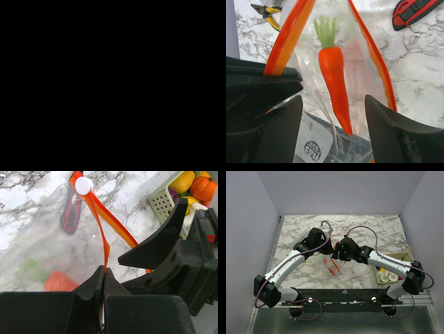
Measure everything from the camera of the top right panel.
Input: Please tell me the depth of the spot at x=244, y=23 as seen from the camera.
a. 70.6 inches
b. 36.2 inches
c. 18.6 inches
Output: c
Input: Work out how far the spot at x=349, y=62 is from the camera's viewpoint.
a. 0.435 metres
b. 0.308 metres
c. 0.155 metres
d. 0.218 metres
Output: b
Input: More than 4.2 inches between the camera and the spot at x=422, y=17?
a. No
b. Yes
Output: b
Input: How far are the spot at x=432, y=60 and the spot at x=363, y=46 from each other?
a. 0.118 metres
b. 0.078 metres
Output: a
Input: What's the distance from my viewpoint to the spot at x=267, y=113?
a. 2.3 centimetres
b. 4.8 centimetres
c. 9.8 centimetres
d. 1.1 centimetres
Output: c
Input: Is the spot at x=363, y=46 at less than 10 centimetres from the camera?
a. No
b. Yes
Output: a
